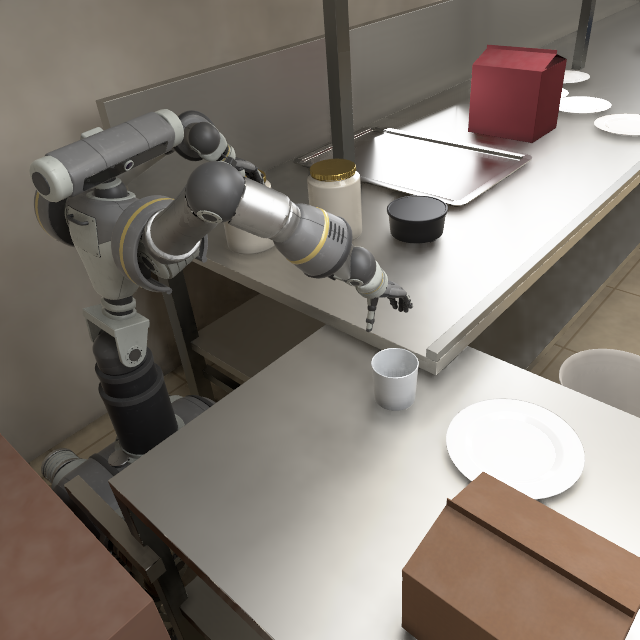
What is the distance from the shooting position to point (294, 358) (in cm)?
144.3

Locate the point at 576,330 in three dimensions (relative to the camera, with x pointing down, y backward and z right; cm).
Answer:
(5.0, -280.0, 123.0)

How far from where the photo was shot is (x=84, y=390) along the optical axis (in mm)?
2457

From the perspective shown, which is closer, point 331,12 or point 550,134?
point 331,12

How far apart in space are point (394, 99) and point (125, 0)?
1301mm

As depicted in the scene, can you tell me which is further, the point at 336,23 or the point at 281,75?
the point at 281,75

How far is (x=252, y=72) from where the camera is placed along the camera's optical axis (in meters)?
2.138

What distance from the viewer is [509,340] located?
2.178 m

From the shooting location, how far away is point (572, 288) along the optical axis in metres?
2.422

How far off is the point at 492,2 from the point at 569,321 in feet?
6.381

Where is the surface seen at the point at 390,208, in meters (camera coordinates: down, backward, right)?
(-0.343, -1.799, 0.217)

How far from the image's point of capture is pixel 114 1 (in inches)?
78.73

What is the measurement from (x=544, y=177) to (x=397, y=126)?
32.68 inches

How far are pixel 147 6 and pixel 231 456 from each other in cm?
171.8

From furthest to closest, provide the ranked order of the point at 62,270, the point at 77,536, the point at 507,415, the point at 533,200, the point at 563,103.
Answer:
the point at 563,103 → the point at 62,270 → the point at 533,200 → the point at 507,415 → the point at 77,536

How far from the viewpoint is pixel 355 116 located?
264.6cm

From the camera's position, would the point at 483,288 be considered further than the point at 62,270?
No

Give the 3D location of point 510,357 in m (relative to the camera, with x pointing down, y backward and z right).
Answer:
(0.135, -2.099, 0.685)

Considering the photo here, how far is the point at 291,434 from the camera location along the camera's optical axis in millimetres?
1236

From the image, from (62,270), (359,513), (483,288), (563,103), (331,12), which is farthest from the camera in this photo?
(563,103)

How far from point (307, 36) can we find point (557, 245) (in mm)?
1679

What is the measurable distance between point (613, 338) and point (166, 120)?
2.304 m

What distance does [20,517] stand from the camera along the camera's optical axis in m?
0.993
